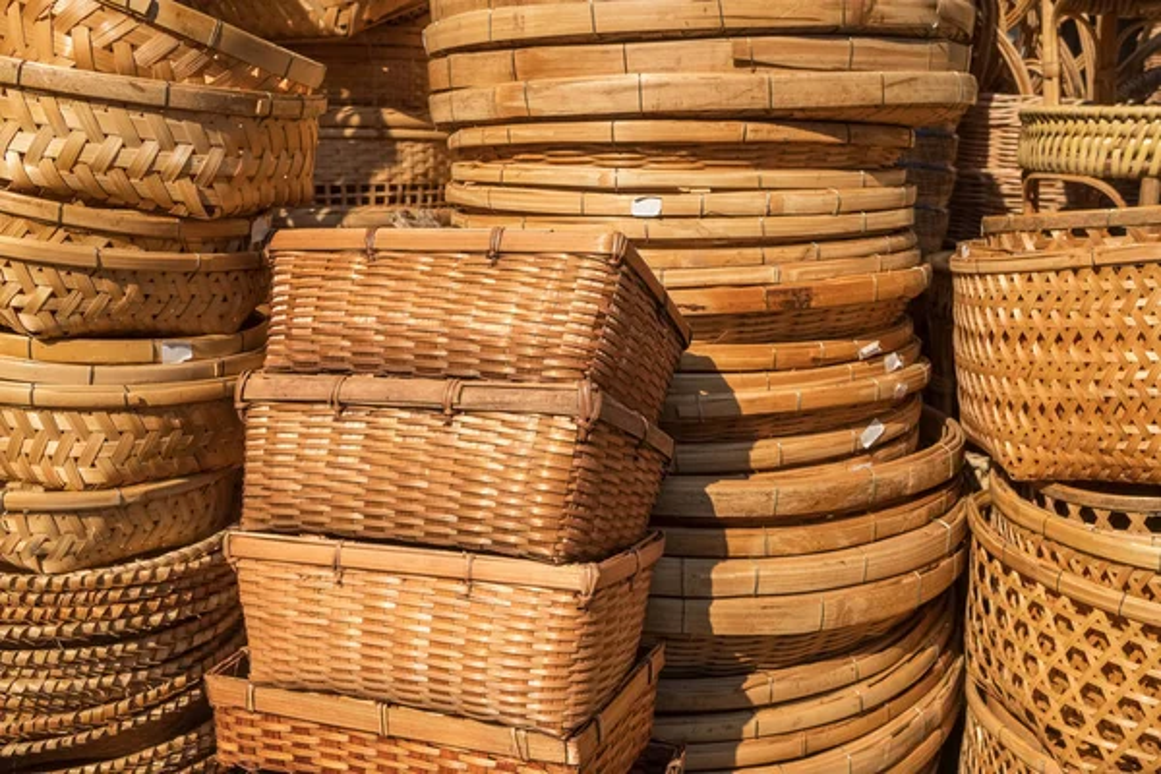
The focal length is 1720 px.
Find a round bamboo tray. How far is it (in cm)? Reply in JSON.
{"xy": [718, 99], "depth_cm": 168.4}
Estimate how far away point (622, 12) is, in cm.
167.2
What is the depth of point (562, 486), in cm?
145.2
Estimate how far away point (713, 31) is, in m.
1.676
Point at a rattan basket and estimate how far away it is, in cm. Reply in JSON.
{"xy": [463, 614], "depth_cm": 147.2}
